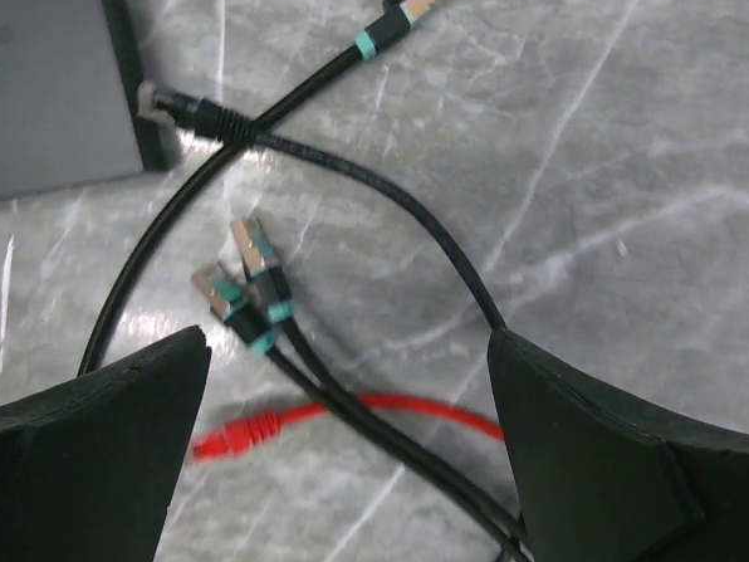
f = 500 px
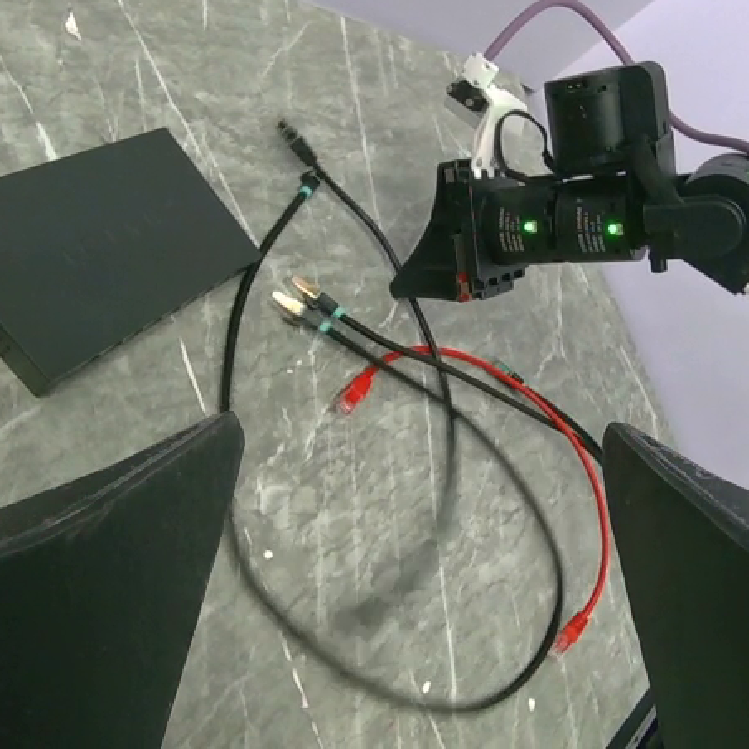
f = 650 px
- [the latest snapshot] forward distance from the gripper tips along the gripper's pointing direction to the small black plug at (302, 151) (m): 0.375
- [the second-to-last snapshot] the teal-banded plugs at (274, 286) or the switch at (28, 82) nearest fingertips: teal-banded plugs
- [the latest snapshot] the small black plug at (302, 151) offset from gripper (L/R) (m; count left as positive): 0.113
